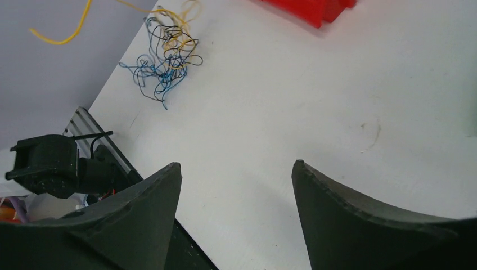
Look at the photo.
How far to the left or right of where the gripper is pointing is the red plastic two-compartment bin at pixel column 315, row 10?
Right by 95 mm.

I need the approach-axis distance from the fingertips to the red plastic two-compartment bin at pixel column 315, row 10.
227 mm.

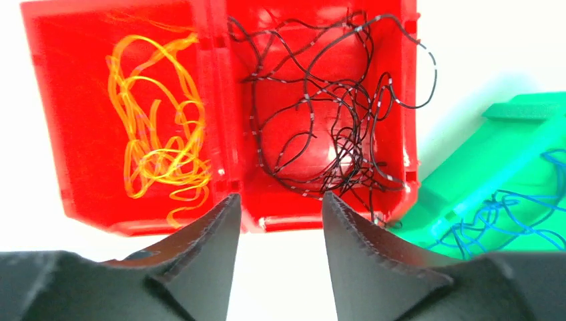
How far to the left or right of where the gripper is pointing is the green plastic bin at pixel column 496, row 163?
Right by 144 mm.

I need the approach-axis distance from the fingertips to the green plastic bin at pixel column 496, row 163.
41 mm.

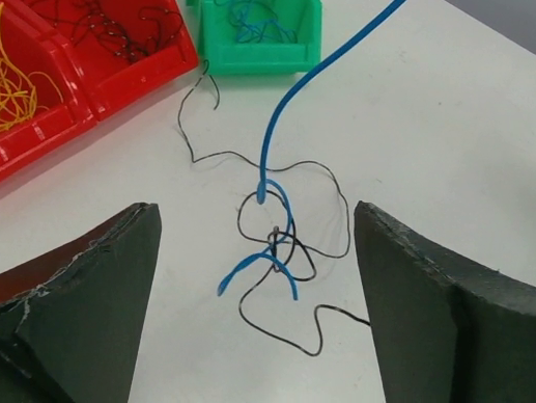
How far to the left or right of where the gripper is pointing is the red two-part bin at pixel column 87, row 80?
Left by 138 mm.

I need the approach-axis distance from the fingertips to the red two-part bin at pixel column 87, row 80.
197 mm.

